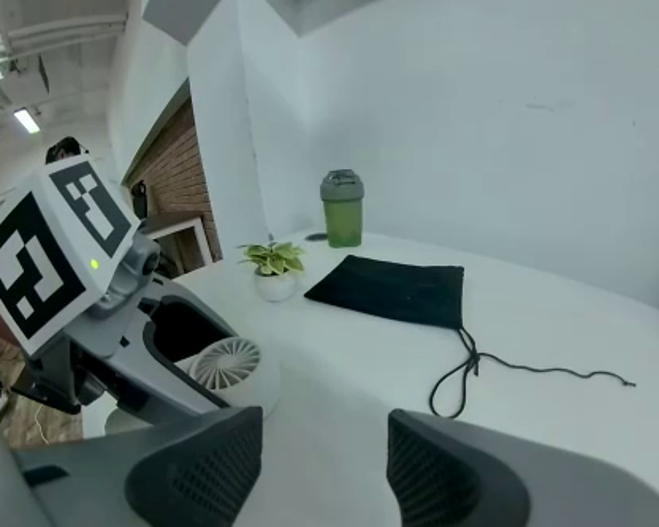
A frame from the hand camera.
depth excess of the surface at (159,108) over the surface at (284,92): 571 millimeters
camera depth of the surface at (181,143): 1420 millimeters
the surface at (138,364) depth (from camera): 102 millimeters
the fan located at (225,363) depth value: 163 millimeters
